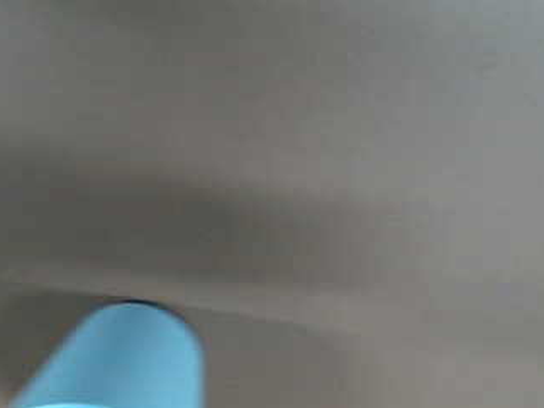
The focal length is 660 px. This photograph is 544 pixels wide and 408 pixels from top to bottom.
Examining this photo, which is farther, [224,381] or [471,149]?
[224,381]

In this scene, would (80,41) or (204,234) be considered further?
(204,234)

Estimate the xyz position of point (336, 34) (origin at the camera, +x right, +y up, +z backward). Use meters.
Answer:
(0.021, 0.057, -0.233)

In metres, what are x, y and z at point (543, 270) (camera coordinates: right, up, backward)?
(0.105, -0.026, -0.263)

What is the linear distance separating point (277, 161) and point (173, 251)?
0.058 metres

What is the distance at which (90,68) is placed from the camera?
241mm

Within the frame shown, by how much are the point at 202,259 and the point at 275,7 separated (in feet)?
0.334

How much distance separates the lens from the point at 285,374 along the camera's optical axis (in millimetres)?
289

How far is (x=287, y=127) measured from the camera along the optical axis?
0.246 meters

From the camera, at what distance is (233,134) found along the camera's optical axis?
0.248 meters

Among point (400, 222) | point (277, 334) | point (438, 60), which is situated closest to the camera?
point (438, 60)

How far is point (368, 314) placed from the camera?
0.275 m

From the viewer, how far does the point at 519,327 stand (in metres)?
0.273

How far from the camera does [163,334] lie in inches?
10.49

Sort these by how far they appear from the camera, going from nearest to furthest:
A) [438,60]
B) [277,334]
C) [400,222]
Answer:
[438,60]
[400,222]
[277,334]

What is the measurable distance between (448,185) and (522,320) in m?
0.069

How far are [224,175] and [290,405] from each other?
11.5cm

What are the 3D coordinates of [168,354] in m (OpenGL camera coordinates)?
(-0.041, -0.060, -0.255)

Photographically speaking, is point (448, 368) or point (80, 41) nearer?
point (80, 41)

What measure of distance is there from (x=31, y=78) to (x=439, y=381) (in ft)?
0.687

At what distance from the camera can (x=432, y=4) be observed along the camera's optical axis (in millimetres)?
228

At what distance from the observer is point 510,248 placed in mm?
259

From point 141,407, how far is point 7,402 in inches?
5.07
